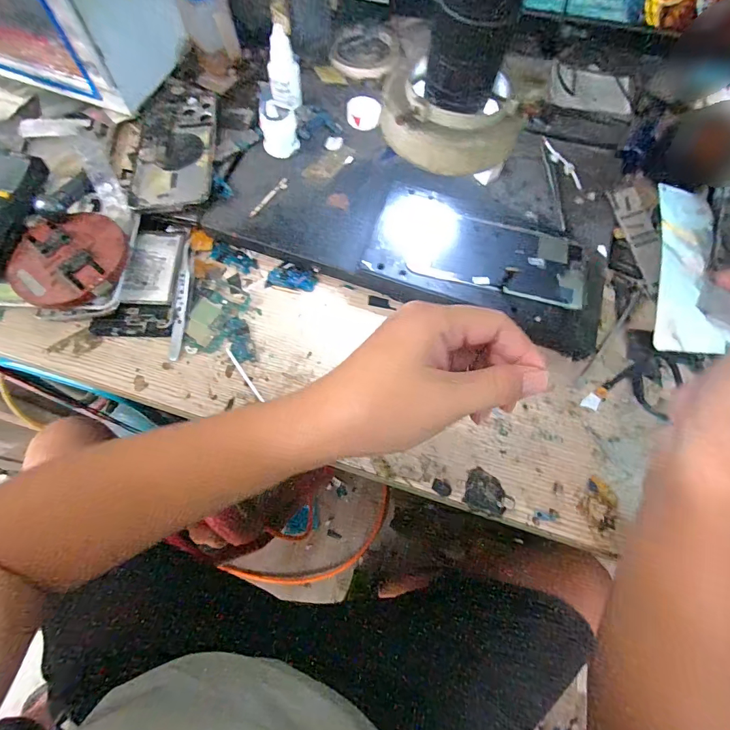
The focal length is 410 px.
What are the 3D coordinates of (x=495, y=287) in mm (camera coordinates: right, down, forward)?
(113, -67, 350)

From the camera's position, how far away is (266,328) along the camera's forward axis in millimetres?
370

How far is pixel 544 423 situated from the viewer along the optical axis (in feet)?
1.14

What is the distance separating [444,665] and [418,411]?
0.51 m

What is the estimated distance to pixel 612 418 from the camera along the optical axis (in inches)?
13.83

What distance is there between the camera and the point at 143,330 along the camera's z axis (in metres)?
0.36

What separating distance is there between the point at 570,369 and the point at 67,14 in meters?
0.53

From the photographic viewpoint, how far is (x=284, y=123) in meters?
0.40

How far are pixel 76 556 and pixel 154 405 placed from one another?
0.12 m

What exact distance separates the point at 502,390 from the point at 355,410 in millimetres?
85

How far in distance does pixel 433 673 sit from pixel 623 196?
2.040 ft

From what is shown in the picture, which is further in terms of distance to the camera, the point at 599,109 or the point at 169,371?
the point at 599,109

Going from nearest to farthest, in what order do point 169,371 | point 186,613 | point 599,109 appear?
point 169,371
point 599,109
point 186,613

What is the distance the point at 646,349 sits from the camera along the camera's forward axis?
36.9cm

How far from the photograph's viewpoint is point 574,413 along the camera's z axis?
35.4 centimetres

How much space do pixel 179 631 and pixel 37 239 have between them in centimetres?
49.5

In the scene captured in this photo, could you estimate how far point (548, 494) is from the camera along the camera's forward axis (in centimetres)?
32.5

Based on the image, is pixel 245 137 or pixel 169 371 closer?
pixel 169 371

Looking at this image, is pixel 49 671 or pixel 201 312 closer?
pixel 201 312

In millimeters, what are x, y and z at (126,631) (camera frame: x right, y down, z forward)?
(-285, 320, 489)

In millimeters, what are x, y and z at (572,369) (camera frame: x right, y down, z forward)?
(189, 4, 371)

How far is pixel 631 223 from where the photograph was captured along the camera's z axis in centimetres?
39.9

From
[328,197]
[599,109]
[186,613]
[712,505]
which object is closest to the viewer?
[712,505]
